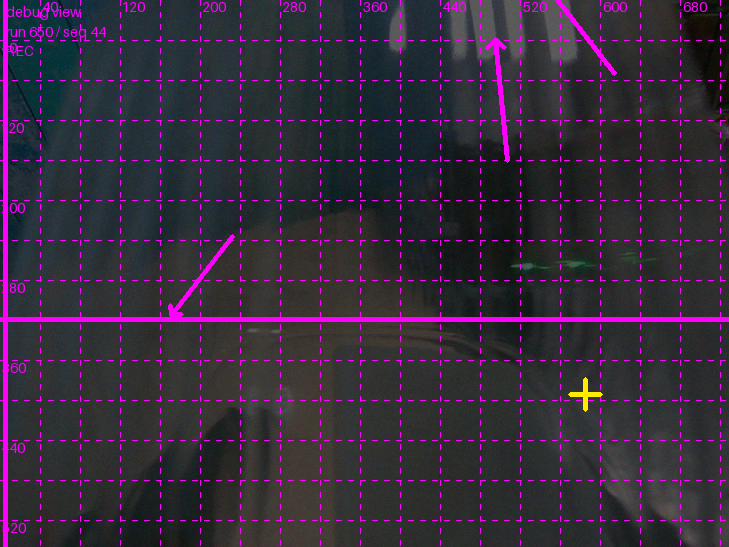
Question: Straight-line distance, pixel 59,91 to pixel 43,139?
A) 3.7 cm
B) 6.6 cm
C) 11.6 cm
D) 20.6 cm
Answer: B

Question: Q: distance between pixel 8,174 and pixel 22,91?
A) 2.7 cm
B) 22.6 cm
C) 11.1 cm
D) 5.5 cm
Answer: C

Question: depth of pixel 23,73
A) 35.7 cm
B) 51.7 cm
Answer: B

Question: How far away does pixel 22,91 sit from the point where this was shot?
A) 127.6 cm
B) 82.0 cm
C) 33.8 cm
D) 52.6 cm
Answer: D

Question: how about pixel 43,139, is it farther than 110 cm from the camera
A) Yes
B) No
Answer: B

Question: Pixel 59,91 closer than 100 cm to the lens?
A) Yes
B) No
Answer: A

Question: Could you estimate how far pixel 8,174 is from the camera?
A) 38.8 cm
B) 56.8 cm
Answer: B

